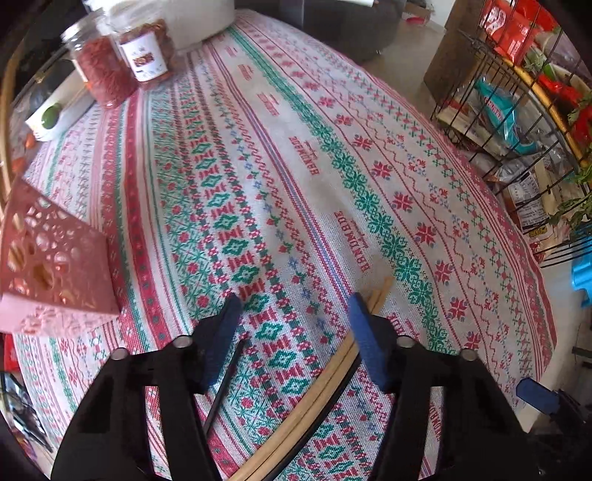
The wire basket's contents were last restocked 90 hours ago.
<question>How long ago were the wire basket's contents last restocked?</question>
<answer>They were last restocked 90 hours ago.</answer>
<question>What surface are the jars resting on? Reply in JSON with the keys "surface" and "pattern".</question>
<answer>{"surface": "table covered with a cloth", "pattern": "woven-look bands of red, green and white motifs"}</answer>
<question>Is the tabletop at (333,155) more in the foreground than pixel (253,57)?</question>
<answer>yes</answer>
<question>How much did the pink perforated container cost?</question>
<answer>I can't tell what it cost from the photo.</answer>
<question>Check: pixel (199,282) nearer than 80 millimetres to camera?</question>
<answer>no</answer>
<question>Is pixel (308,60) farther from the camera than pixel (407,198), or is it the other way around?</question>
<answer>pixel (308,60)</answer>
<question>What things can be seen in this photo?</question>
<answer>There is a patterned cloth, a pink perforated container, jars with reddish contents, some chopsticks, a black wire basket filled with packets, and black gripper fingers.</answer>
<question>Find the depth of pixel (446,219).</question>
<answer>138 millimetres</answer>
